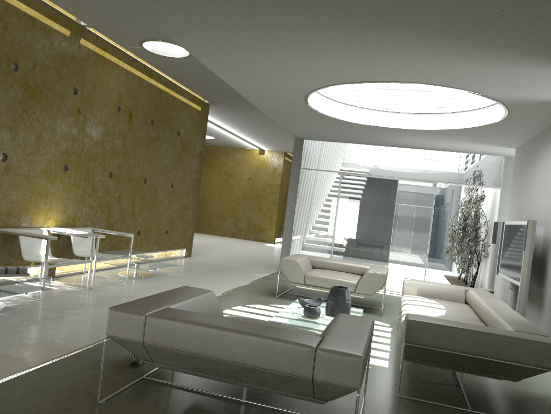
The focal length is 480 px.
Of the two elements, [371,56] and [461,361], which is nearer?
[461,361]

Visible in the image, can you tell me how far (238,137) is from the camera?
14.9 meters

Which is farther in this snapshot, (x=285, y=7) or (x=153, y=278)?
(x=153, y=278)

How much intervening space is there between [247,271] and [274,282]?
41.8 inches

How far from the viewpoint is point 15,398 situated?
2729mm

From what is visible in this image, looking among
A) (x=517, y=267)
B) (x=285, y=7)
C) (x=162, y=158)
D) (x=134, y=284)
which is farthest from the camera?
(x=162, y=158)

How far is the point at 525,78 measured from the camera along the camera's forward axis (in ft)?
14.2

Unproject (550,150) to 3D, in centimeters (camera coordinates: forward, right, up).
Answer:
(585, 337, 70)

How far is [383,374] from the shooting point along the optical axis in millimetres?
3959

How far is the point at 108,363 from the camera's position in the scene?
344cm

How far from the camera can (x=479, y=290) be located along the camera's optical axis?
5759mm

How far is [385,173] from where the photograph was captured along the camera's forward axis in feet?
29.9

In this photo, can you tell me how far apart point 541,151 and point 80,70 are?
6139mm

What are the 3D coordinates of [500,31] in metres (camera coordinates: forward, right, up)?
(3.40, 1.61, 1.25)

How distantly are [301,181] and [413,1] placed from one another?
647 centimetres

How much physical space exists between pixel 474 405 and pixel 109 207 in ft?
18.5

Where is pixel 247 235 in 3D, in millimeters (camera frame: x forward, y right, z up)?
(17253, -1002, -1021)

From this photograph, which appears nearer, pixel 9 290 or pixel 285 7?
pixel 285 7

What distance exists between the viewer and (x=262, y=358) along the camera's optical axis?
251cm

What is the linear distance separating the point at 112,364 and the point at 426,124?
5541 millimetres

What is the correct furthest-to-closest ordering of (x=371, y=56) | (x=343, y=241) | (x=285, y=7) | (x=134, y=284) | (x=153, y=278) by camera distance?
(x=343, y=241) > (x=153, y=278) > (x=134, y=284) > (x=371, y=56) > (x=285, y=7)

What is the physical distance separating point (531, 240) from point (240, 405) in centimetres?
375

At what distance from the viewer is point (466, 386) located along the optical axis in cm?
392
